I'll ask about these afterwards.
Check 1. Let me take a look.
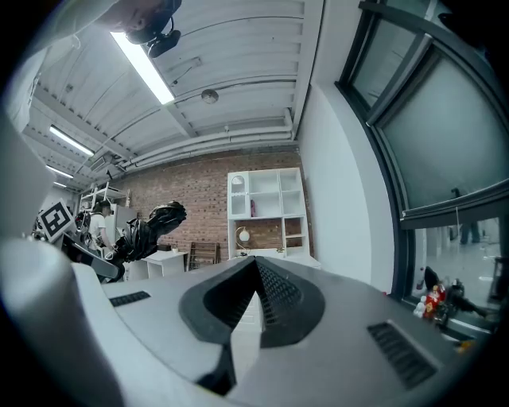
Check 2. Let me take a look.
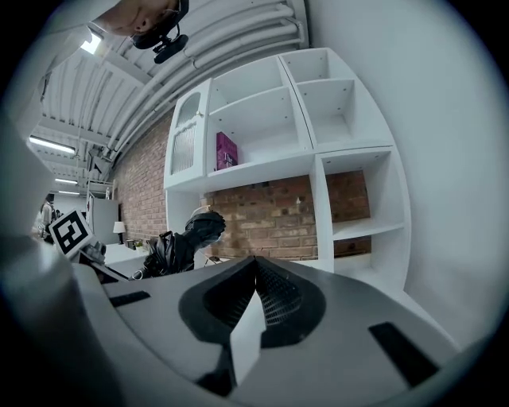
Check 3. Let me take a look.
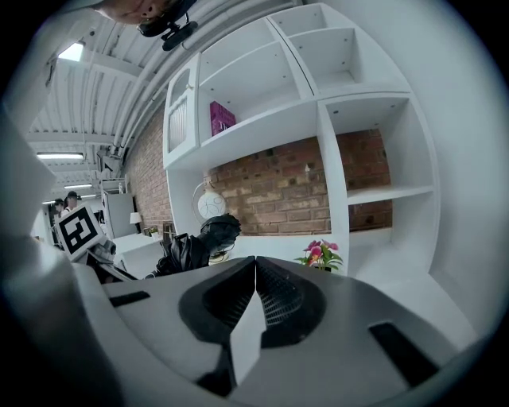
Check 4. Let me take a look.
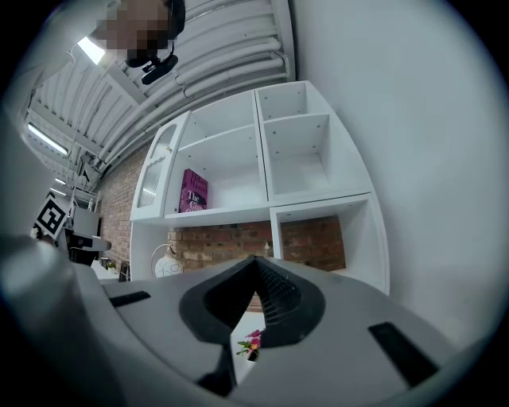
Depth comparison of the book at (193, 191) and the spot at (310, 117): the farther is the book at (193, 191).
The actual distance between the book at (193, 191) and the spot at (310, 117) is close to 0.61 meters.
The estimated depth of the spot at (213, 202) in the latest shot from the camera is 0.65 meters.
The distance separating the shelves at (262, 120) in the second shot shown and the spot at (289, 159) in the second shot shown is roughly 0.37 meters.
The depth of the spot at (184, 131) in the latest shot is 0.54 meters.
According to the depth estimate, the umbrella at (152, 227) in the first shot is 0.23 meters from the camera.
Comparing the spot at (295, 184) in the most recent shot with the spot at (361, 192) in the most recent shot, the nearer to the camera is the spot at (361, 192) in the most recent shot.
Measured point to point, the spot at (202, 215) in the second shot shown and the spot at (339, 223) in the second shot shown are 0.58 meters apart.
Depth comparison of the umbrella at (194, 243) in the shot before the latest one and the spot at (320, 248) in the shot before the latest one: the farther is the spot at (320, 248) in the shot before the latest one.
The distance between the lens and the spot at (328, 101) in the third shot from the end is 0.43 meters.
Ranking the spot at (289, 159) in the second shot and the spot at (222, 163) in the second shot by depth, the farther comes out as the spot at (222, 163) in the second shot.
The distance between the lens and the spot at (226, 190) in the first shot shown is 1.97 meters.
